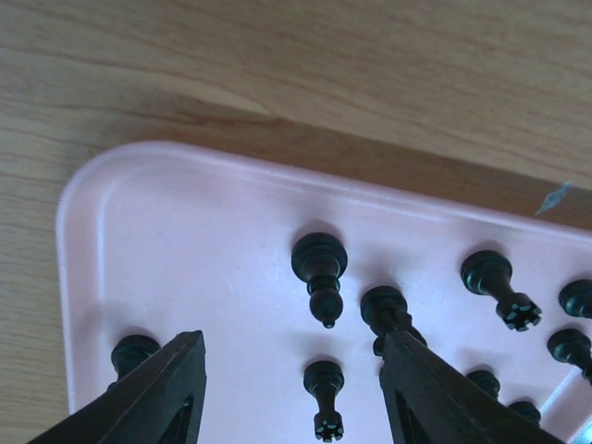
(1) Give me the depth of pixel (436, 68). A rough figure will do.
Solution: about 11 centimetres
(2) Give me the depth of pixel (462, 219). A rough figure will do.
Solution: about 12 centimetres
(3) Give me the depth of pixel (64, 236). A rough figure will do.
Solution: about 11 centimetres
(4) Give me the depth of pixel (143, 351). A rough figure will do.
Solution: about 14 centimetres
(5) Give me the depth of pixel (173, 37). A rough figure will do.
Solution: about 10 centimetres
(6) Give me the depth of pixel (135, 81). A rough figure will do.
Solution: about 11 centimetres
